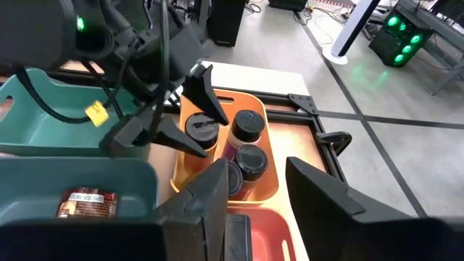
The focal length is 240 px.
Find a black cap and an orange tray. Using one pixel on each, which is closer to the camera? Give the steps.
Black cap: pixel (249, 120), depth ≈ 33.4 cm
Orange tray: pixel (235, 101), depth ≈ 43.7 cm
Compare the depths: 33.4 < 43.7
Closer to the camera: black cap
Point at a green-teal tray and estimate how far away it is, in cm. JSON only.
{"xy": [36, 135], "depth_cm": 37.2}
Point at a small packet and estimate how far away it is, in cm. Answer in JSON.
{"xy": [85, 202], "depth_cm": 29.0}
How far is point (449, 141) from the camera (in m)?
2.132
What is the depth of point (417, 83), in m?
2.747
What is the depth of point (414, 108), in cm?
237.9
